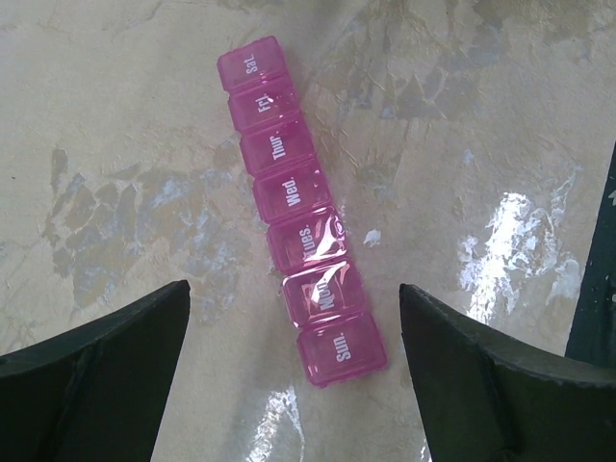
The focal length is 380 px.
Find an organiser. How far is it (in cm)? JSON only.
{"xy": [339, 339], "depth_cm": 18.1}
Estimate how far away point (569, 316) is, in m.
0.186
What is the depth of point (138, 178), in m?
0.246
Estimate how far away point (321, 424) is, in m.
0.194
